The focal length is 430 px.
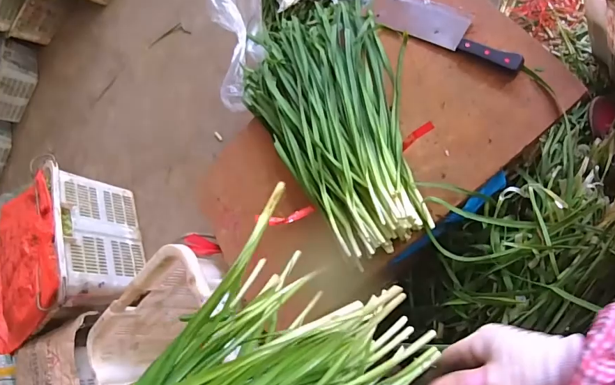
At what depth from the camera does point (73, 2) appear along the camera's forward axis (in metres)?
2.244

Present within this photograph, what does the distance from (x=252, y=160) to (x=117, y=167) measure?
111.7 cm

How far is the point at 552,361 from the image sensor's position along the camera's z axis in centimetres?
26.1

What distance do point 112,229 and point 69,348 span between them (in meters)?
0.432

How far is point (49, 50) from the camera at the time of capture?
2.571 m

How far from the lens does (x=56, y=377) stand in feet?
3.288

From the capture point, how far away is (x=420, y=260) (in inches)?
27.02

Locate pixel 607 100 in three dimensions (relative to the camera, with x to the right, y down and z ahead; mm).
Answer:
(568, -195, 668)

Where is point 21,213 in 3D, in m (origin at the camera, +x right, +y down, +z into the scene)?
(-1.060, 0.046, 1.331)

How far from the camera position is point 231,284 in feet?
1.111

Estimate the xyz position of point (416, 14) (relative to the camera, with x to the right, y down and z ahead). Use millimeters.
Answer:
(167, -287, 628)

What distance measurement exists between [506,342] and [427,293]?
36.2cm

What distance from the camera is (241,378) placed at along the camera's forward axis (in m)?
0.295

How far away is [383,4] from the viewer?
67.1 cm

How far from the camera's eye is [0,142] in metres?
2.830

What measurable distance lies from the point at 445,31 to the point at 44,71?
2906 millimetres
